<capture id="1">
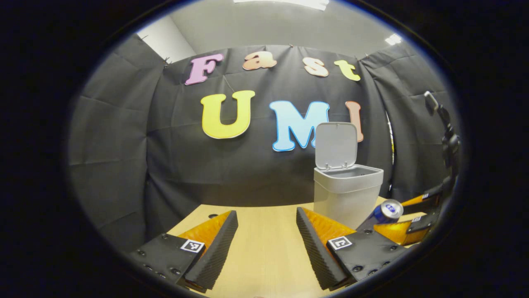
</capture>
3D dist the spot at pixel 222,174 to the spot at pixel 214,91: 65 cm
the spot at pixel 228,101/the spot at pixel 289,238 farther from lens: The spot at pixel 228,101
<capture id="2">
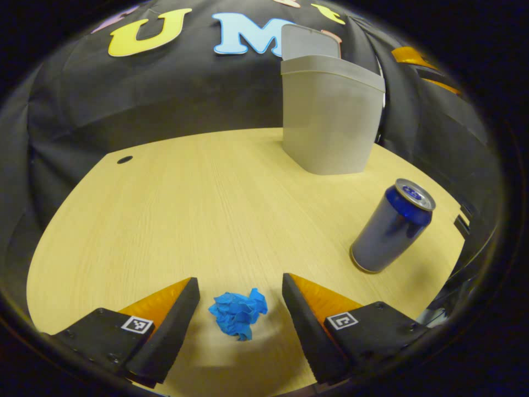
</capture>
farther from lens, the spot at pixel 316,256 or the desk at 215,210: The desk at 215,210
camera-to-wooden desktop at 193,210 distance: 26 cm
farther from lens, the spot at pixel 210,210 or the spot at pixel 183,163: The spot at pixel 183,163
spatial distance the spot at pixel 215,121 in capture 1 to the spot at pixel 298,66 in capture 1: 81 cm
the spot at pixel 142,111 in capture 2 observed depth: 48 cm
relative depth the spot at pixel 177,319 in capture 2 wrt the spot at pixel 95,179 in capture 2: -24 cm
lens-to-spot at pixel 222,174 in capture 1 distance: 77 cm
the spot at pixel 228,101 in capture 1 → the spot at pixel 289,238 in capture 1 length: 92 cm
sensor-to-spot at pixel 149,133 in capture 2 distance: 55 cm
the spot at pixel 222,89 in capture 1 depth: 80 cm
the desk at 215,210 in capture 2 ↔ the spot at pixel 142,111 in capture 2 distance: 59 cm
